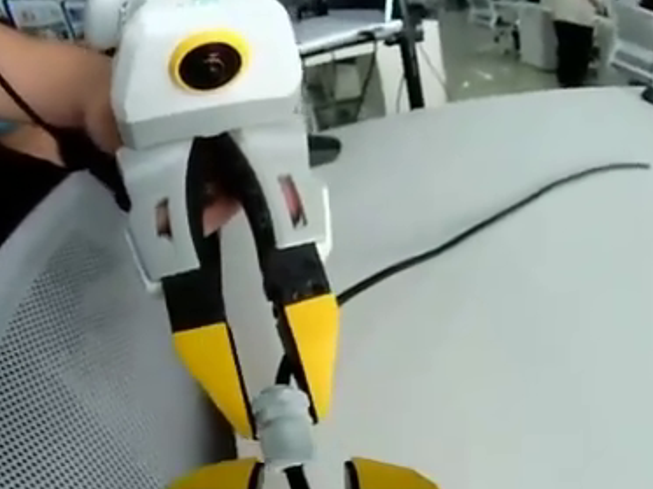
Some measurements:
(1) What's the grasp width for the gland? Give it in m.
Solution: around 0.020 meters
(2) Depth of the gland from the viewer? Give it in m.
Solution: around 0.123 meters
